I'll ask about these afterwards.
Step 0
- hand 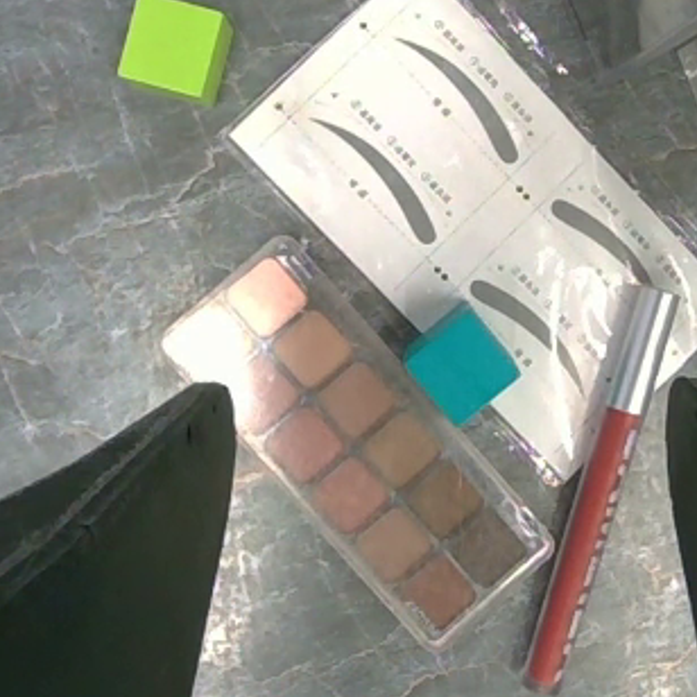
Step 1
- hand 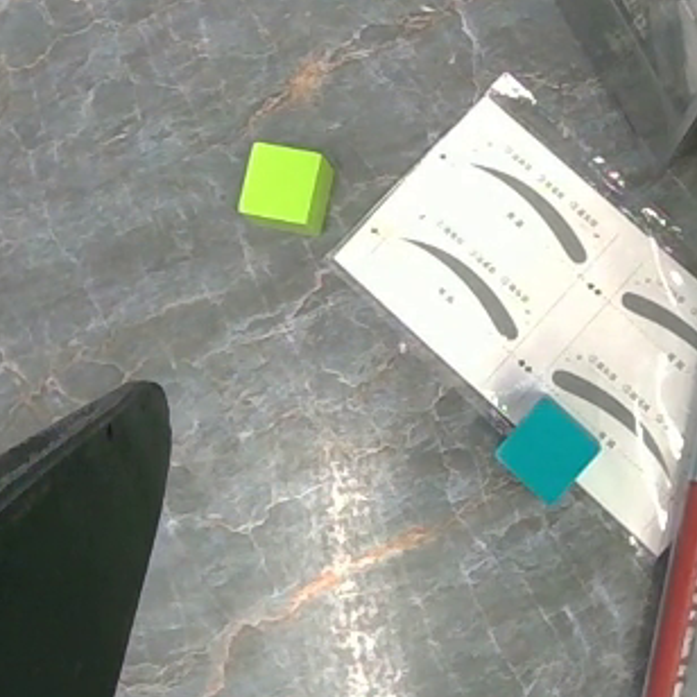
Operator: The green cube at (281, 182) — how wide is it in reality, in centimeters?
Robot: Around 2.9 centimeters.
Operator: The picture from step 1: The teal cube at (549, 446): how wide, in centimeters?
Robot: Around 2.6 centimeters.
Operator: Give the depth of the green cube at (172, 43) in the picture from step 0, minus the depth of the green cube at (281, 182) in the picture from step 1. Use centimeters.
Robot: -5.6 centimeters.
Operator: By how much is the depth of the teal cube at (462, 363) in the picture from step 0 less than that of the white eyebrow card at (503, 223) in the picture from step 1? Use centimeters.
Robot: 6.4 centimeters.
